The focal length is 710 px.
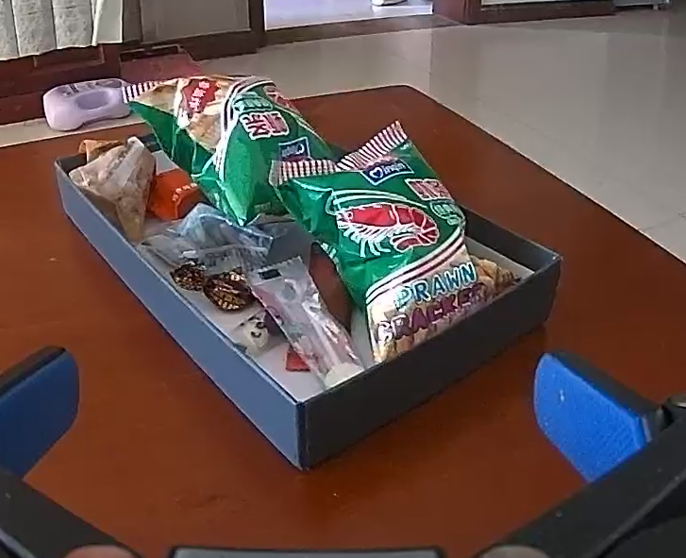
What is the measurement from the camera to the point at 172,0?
2.18 m

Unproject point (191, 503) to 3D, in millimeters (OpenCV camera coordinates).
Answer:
(-61, 94, 277)

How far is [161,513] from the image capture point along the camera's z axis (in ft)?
0.89

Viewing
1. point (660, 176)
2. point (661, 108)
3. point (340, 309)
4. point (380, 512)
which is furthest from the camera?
point (661, 108)

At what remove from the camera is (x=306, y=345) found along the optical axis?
1.090ft

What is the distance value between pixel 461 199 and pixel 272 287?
19.7 cm

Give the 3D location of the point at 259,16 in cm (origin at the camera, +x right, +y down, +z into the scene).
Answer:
(-29.2, -92.4, 235.0)

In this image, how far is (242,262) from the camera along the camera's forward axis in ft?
1.29

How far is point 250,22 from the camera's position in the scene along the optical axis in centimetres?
233.6

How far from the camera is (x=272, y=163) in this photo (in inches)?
14.26

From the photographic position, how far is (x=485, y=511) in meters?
0.28

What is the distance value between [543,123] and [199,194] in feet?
5.09

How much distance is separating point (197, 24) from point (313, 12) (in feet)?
2.76

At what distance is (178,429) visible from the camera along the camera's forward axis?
0.31 m

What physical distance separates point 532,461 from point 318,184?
168mm

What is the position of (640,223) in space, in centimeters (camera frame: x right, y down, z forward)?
(62.1, -10.2, 137.3)

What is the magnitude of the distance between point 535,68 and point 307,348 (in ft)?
7.15

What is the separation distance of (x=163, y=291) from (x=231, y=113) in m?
0.11

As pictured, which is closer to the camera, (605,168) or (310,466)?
(310,466)

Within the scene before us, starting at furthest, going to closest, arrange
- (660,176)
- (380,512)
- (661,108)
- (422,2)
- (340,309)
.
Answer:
1. (422,2)
2. (661,108)
3. (660,176)
4. (340,309)
5. (380,512)

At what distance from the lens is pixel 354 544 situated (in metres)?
0.26

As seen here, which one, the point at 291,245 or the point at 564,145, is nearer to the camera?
the point at 291,245
